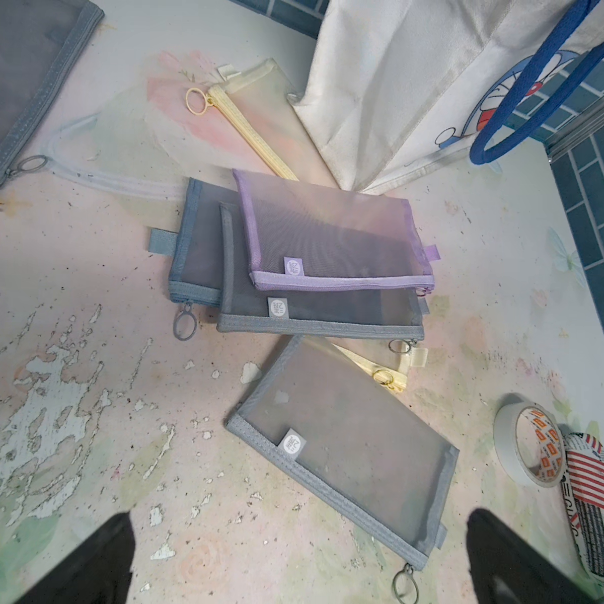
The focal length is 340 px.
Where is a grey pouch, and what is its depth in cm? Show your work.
Pixel: (329, 426)
Edges: (265, 376), (442, 511)
Apparent size = √((442 − 265)² + (511 − 376)²) = 223 px
Real size ≈ 22.6 cm
Depth = focal length × real size ÷ apparent size = 340 × 22.6 ÷ 223 = 34.5 cm
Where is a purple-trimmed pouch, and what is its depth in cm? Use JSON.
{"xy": [329, 240], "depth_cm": 36.3}
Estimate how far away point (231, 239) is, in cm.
32.0
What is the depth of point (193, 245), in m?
0.32
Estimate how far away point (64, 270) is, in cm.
27.4
